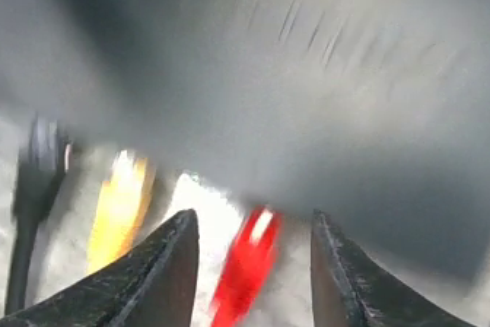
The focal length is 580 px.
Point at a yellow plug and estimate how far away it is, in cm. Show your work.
Position in the image: (123, 194)
Opposite edges: (96, 208), (140, 223)
Size in pixels = √((140 − 96)² + (223 − 208)²) = 46 px
Real size ≈ 1.4 cm
Distance from the camera = focal length × real size / size in pixels = 580 × 1.4 / 46 = 17.7 cm
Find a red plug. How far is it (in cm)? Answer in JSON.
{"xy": [253, 251], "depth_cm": 16.9}
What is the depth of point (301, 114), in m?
0.155
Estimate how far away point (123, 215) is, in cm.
17.3
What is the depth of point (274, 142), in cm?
15.6
